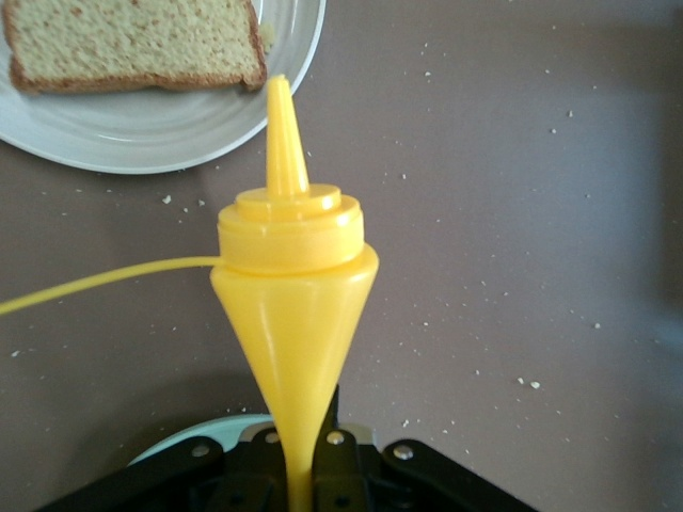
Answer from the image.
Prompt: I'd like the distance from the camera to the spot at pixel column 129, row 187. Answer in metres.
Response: 0.229 m

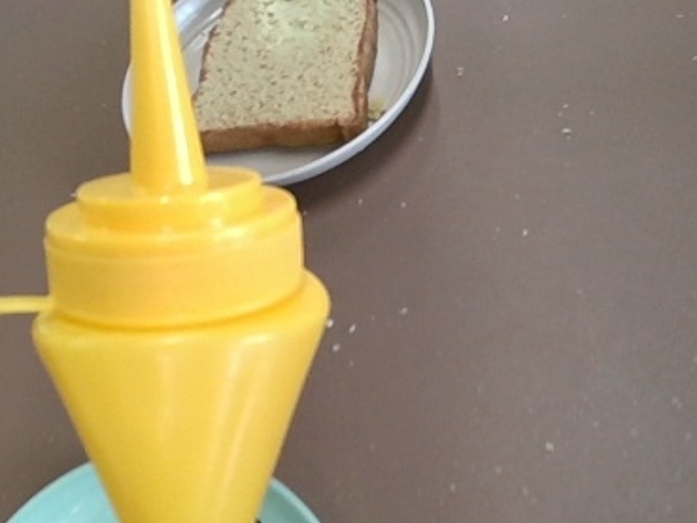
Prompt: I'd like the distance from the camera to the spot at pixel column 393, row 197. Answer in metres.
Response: 0.402 m

